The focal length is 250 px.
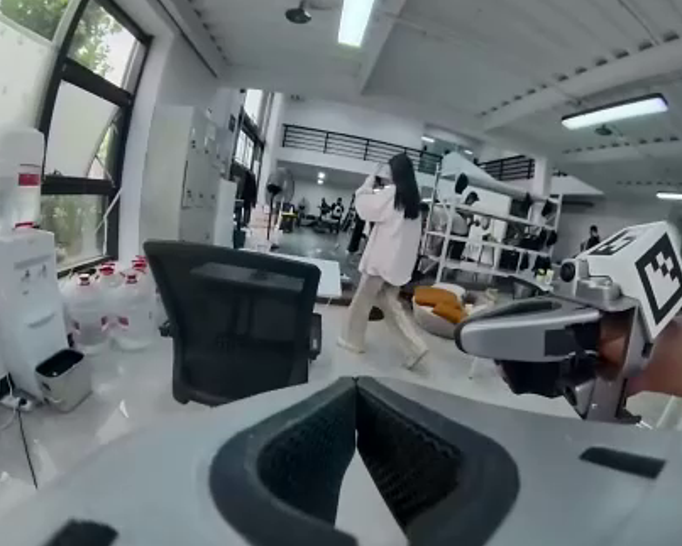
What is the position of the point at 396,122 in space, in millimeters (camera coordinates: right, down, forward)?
(1212, -3298, 4987)

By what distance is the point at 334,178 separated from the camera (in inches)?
220.87

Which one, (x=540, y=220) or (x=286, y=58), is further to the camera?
(x=540, y=220)

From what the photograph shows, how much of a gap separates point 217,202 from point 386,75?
257.5 centimetres

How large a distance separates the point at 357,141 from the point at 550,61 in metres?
4.086

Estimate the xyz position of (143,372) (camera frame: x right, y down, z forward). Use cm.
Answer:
(-123.7, 64.0, 134.2)

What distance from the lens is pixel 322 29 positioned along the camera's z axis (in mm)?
1899

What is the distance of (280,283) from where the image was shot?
2.161 feet

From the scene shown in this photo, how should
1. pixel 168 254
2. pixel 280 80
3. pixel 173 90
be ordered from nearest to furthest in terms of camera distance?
pixel 168 254
pixel 173 90
pixel 280 80

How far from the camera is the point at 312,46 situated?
2.217 m

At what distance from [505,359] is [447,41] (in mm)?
2854

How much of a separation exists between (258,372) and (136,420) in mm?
879

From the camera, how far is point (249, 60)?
257.7 centimetres

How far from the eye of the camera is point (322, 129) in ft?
16.532

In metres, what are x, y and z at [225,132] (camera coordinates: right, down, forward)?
(-1.352, -1.614, 2.594)

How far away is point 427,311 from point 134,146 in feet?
10.800

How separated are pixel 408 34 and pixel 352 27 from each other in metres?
0.722

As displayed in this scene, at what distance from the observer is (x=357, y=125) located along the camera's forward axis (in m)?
5.045

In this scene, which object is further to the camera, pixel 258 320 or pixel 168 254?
pixel 258 320

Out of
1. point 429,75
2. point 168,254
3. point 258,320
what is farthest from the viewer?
point 429,75

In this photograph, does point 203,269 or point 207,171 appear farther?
point 207,171

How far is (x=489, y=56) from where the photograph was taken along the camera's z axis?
177.7cm

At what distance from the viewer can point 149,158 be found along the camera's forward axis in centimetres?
186.9
